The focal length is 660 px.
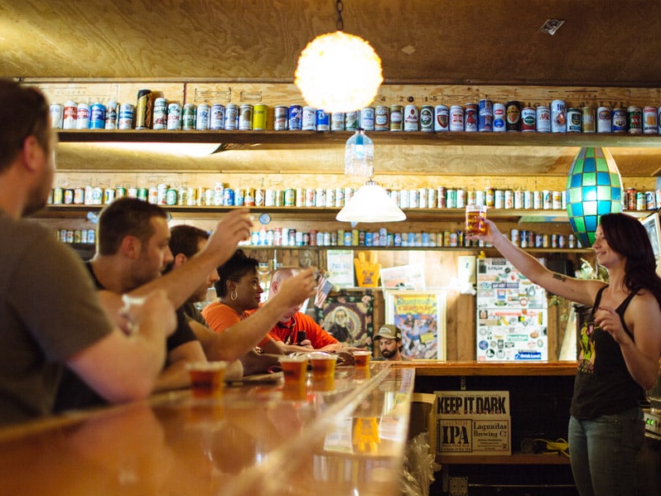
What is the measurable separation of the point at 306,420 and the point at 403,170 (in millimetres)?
6031

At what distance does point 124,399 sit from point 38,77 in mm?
4576

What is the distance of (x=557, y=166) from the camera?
6850 millimetres

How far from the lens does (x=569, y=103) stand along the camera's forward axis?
16.1 feet

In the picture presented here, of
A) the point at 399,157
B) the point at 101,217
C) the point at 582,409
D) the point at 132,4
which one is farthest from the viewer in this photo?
the point at 399,157

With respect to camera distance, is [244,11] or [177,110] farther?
[177,110]

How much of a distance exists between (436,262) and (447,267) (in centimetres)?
15

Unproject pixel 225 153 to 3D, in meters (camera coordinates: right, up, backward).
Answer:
(-1.05, 0.94, -6.60)

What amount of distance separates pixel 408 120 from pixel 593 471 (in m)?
2.74

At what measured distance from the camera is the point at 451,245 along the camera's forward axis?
7372 millimetres

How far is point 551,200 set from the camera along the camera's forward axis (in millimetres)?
6815

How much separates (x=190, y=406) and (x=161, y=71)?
3915mm

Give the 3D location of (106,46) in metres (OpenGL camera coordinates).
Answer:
(-1.56, 1.40, -4.62)

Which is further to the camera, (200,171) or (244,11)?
(200,171)

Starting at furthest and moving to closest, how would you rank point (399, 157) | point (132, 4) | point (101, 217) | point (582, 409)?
point (399, 157), point (132, 4), point (582, 409), point (101, 217)

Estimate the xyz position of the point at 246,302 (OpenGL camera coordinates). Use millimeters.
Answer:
(-471, -306, -3698)

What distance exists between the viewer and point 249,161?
6.91m

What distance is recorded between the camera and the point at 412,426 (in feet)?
12.5

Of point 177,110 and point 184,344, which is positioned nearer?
point 184,344

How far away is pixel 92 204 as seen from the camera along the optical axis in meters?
7.19

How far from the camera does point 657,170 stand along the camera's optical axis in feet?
22.6

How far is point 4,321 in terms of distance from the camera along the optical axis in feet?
4.13

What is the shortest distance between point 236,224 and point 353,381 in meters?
0.77
